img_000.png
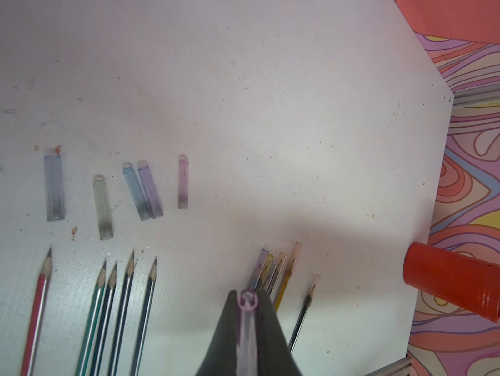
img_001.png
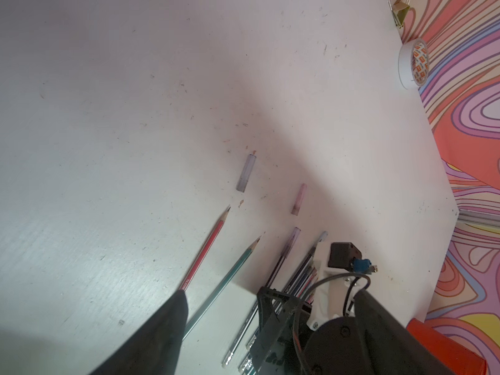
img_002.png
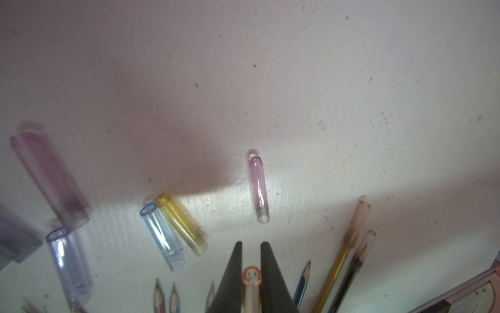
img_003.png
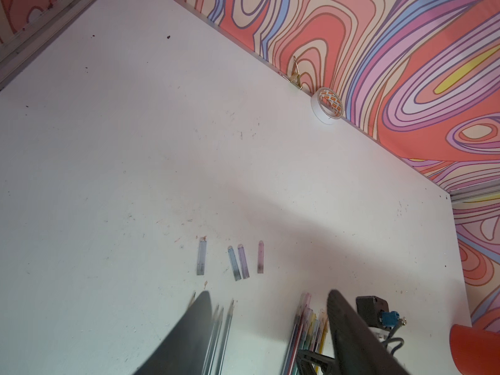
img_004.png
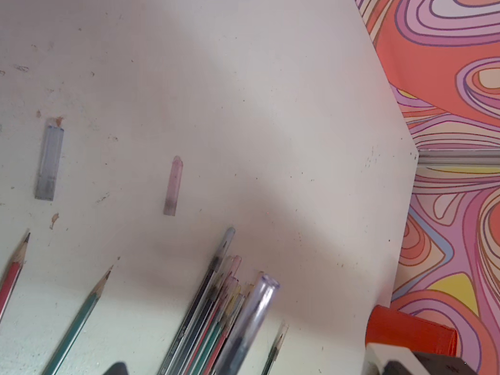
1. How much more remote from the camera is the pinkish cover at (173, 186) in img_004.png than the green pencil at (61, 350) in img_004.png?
6.6 cm.
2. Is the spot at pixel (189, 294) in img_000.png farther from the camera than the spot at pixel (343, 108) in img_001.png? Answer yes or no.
No.
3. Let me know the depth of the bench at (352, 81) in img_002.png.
13.0 cm.
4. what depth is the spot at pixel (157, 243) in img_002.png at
11.6 cm.
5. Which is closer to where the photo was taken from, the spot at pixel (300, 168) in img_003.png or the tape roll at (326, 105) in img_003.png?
The spot at pixel (300, 168) in img_003.png.
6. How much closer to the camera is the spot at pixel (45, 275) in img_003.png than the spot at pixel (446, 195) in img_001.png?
36.2 cm.
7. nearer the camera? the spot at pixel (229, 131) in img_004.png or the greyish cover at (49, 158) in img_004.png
The greyish cover at (49, 158) in img_004.png.
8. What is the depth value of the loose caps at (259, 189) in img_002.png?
13.0 cm.
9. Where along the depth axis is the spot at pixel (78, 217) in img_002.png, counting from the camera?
9.6 cm.
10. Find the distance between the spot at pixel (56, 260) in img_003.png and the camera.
27.1 cm.
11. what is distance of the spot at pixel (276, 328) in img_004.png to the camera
42.4 cm.
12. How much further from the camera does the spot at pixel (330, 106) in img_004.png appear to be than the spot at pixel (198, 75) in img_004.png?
19.0 cm.
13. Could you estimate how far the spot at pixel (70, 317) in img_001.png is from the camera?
20.5 cm.
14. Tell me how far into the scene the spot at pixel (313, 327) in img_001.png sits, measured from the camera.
20.7 cm.
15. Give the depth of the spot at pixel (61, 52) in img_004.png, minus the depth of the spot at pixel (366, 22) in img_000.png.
-13.7 cm.
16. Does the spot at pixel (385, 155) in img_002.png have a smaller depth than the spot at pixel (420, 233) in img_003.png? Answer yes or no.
Yes.
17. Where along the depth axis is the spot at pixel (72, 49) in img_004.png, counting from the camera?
22.7 cm.
